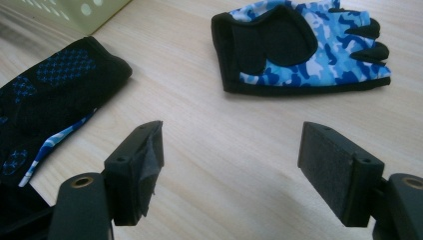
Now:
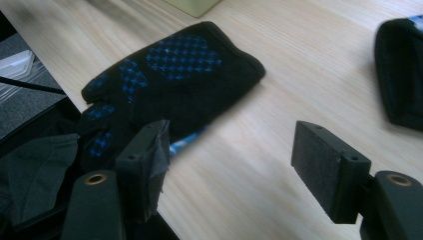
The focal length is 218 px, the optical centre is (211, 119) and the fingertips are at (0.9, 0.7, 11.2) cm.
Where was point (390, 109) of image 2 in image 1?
[225, 81]
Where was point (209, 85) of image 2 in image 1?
[80, 85]
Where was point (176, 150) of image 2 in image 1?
[53, 141]
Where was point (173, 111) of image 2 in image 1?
[48, 110]
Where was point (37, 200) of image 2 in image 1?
out of view
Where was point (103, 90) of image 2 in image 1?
out of view
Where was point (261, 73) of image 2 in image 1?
[128, 71]
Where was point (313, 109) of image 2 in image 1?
[172, 92]
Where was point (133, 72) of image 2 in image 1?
[24, 86]
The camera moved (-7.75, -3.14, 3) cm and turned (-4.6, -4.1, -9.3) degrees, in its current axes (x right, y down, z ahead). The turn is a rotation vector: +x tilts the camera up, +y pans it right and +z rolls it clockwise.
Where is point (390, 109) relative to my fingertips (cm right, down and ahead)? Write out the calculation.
In image 1: (225, 81)
Lens distortion: small
With the camera's turn undone = (225, 81) rotated by (4.6, 4.1, 9.3) degrees = (249, 66)
Disparity in x = 249 - 390 = -141 px
Pixels from centre = 249 - 211 = 38 px
Depth = (focal length * move right - pixels from centre * move ahead) / disparity = (218 * (-7.75) - 38 * 3) / (-141) = (-1689.5 - 114) / (-141) = -1803.5 / (-141) = 12.8 cm
Right of the camera: about 10.7 cm
Down from the camera: about -0.6 cm
Offset = (right, down, depth) - fingertips = (10.7, -0.6, 12.8) - (0.9, 0.7, 11.2) = (9.8, -1.3, 1.6) cm
Would closing now pinch that exact spot? no
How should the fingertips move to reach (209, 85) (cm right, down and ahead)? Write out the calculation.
In image 1: (80, 85)
Lens distortion: small
With the camera's turn undone = (80, 85) rotated by (4.6, 4.1, 9.3) degrees = (106, 49)
Disparity in x = 106 - 209 = -103 px
Pixels from centre = 106 - 211 = -105 px
Depth = (focal length * move right - pixels from centre * move ahead) / disparity = (218 * (-7.75) - (-105) * 3) / (-103) = (-1689.5 - (-315)) / (-103) = -1374.5 / (-103) = 13.3 cm
Right of the camera = (x - centre x) * depth / focal length = (209 - 211) * 13.3 / 218 = -0.1 cm
Down from the camera = (y - centre y) * depth / focal length = (85 - 119) * 13.3 / 218 = -2.1 cm
Offset = (right, down, depth) - fingertips = (-0.1, -2.1, 13.3) - (0.9, 0.7, 11.2) = (-1.0, -2.8, 2.1) cm
Would closing now pinch that exact spot? no
